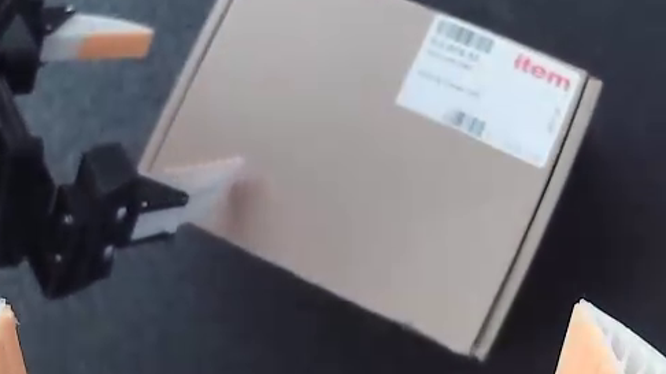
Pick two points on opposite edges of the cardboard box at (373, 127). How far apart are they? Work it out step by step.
Real size ~ 12.6 cm
Edge pixels: (304, 278), (429, 9)
Apparent size = sqrt((429 - 304)**2 + (278 - 9)**2) = 297 px
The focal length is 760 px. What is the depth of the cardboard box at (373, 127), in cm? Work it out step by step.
Depth = focal length * real size / apparent size = 760 * 12.6 / 297 = 32.2 cm
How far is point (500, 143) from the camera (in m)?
0.288
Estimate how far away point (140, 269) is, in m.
0.432
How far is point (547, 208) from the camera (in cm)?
28.4
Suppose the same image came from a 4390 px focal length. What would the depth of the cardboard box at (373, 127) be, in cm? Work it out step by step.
Depth = focal length * real size / apparent size = 4390 * 12.6 / 297 = 186.2 cm
